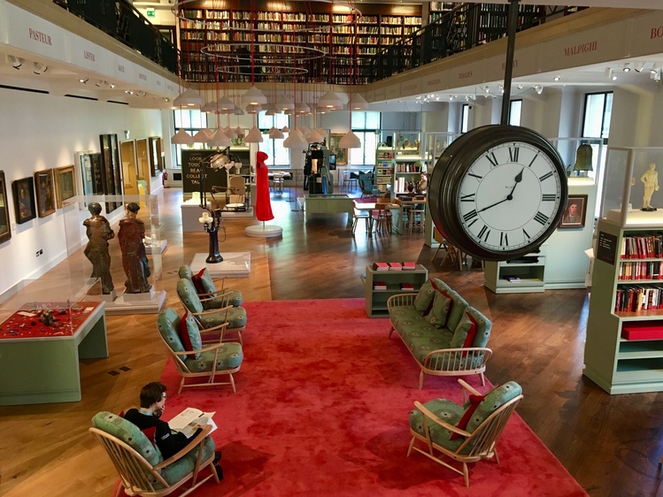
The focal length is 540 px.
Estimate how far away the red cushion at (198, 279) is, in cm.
818.8
